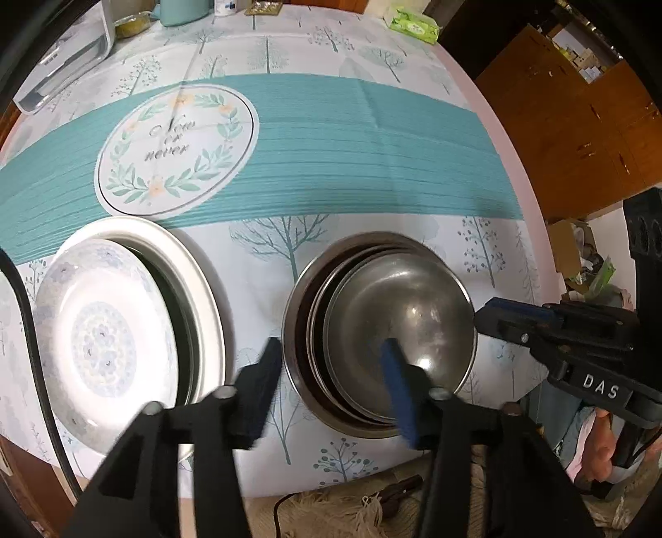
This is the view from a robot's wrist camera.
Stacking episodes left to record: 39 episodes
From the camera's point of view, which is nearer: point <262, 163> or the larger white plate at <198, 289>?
larger white plate at <198, 289>
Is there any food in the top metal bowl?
No, the top metal bowl is empty.
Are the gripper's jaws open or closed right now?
The jaws are open, with a wide gap between them.
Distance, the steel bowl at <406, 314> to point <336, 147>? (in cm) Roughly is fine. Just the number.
19
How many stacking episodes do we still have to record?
There are 39 episodes left to record.
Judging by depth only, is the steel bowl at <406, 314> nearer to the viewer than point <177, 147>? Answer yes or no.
yes
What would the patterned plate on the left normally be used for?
It's normally used for serving or eating food.
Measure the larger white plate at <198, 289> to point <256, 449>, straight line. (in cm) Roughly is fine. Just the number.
14
